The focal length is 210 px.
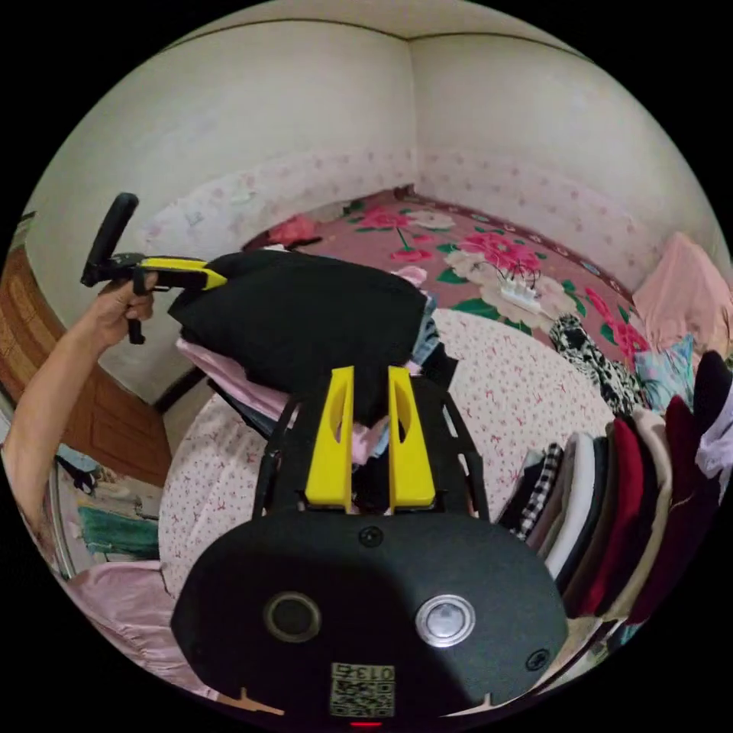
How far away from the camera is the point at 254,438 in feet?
1.70

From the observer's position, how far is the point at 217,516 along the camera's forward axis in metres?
0.39

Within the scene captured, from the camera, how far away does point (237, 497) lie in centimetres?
42.1

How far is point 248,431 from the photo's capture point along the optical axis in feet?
1.71
